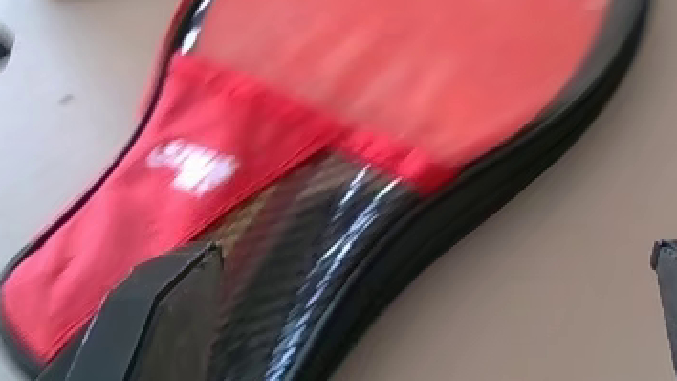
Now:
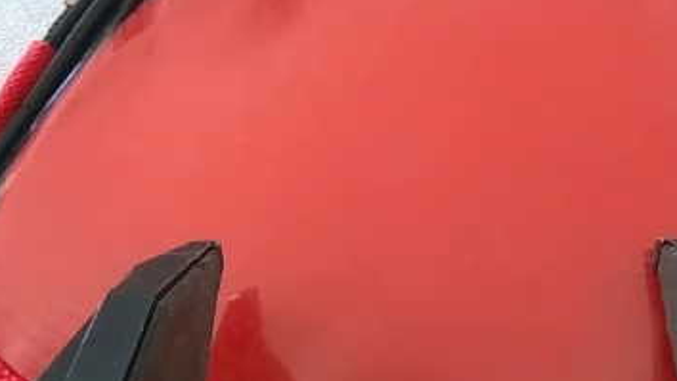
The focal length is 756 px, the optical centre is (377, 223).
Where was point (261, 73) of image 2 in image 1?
out of view
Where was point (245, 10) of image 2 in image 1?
out of view
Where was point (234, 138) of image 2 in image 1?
out of view
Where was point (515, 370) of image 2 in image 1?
out of view
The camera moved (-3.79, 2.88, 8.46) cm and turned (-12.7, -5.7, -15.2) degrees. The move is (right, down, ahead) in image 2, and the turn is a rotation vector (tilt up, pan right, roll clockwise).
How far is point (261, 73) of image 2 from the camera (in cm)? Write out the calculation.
Same point in image 1: out of view, so can't triangulate
Depth by eye: about 14.7 cm
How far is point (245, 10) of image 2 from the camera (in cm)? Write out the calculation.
Same point in image 1: out of view, so can't triangulate
Depth by eye: about 15.0 cm
